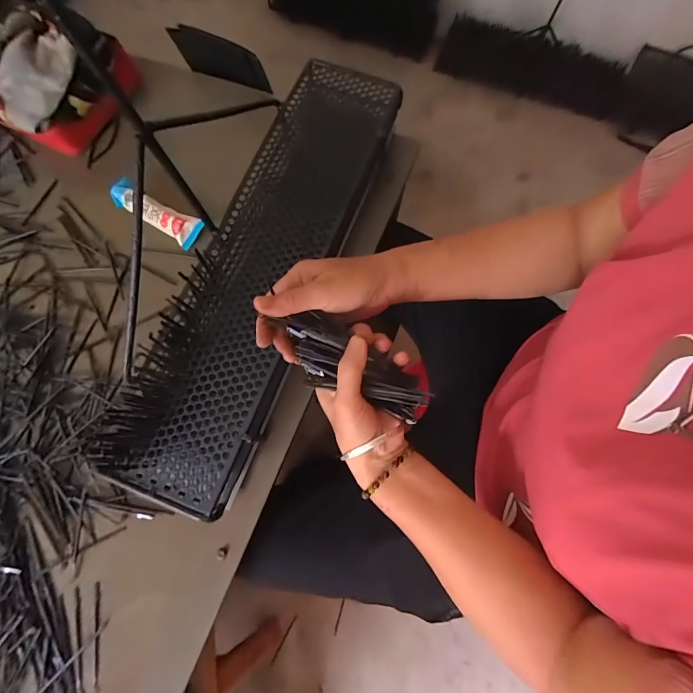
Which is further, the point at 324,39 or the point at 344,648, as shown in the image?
the point at 324,39

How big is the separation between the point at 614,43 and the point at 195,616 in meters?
1.873

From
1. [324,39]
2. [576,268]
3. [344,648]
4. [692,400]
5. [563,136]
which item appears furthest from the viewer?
[324,39]

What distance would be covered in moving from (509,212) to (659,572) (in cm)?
124.8

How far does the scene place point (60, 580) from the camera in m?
0.435

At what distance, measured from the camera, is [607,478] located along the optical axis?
0.706 ft

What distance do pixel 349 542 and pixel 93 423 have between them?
364 mm

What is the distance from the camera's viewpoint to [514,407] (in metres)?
0.359

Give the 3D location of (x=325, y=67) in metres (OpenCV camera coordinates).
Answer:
(-0.030, -0.401, 0.518)

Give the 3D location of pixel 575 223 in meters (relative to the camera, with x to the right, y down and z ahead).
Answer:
(0.228, -0.122, 0.360)

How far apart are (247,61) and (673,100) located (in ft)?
4.890

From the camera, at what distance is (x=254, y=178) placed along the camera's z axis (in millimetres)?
470

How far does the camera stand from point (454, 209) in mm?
1216

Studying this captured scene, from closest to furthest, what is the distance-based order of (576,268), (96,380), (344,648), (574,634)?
(574,634)
(576,268)
(96,380)
(344,648)

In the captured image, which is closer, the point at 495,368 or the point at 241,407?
the point at 241,407

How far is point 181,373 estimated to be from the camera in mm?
413

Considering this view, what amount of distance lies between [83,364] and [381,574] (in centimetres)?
47.8

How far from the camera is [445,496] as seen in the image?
0.310 metres

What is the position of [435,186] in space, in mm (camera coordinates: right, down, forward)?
(300, -539, 1217)

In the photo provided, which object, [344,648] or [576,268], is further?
[344,648]

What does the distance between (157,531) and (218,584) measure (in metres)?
0.101

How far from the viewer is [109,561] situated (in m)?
0.441

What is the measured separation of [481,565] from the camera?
0.283m
